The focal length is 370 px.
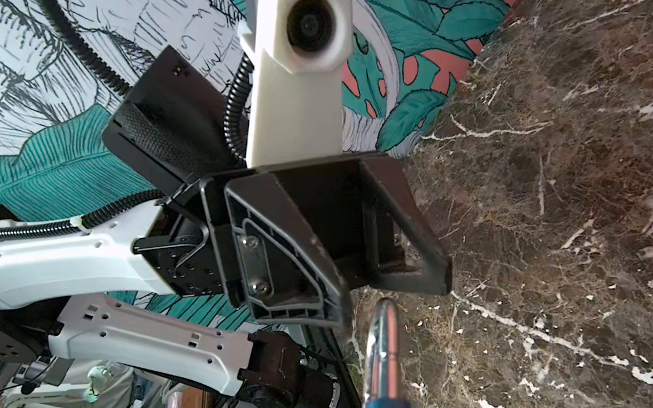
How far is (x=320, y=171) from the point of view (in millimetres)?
190

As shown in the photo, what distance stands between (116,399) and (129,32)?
3.458 ft

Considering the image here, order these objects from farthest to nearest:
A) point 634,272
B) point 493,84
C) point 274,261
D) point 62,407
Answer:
point 62,407, point 493,84, point 634,272, point 274,261

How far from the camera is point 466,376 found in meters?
0.362

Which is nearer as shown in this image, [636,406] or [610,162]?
[636,406]

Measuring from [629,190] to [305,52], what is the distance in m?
0.339

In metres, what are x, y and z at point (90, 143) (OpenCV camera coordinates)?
(-0.360, -0.079, 0.675)

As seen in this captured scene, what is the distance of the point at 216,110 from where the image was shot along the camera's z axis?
25.2 cm

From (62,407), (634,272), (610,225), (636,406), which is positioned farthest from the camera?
(62,407)

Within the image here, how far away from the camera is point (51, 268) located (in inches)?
13.23

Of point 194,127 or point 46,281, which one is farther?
point 46,281

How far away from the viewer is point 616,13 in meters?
0.475

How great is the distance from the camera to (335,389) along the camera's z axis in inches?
20.08

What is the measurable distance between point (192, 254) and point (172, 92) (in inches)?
4.15

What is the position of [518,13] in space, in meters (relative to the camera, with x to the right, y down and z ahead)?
(0.345, -0.312, 0.676)

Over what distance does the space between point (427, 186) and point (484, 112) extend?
5.57 inches

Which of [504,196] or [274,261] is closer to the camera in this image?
[274,261]

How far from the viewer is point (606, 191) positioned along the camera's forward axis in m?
0.347

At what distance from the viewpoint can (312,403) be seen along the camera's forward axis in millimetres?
485

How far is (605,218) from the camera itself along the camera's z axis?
33.3 cm

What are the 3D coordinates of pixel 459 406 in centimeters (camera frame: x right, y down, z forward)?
(13.9, 19.8, 35.1)

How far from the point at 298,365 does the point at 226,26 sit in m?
0.508

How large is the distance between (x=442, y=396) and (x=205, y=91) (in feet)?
1.140
